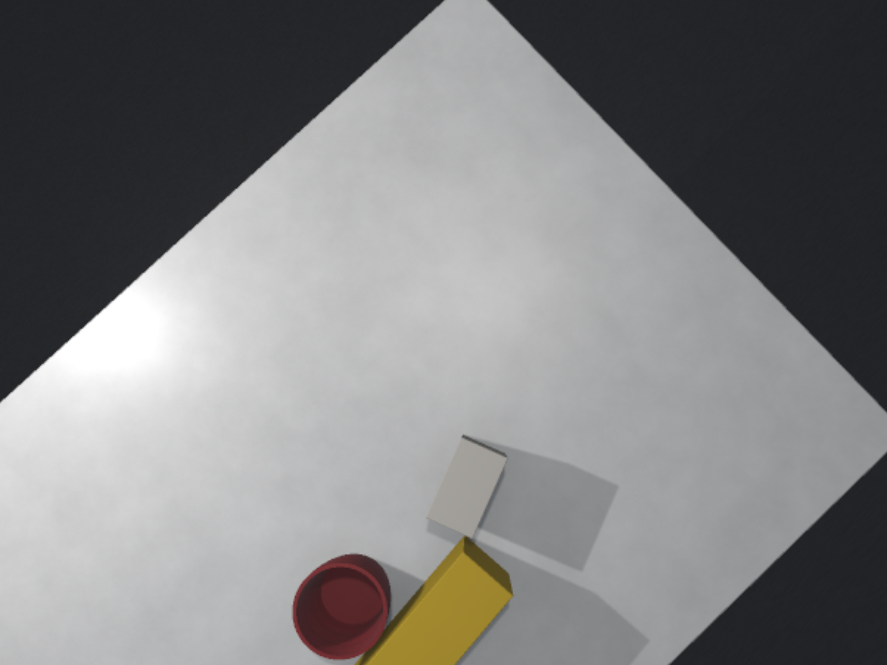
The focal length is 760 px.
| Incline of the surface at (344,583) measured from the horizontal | 0 degrees |
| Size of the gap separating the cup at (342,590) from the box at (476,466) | 71 mm |
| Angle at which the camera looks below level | 84 degrees |
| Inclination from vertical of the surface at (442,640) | 90 degrees |
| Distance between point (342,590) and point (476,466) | 205 mm |
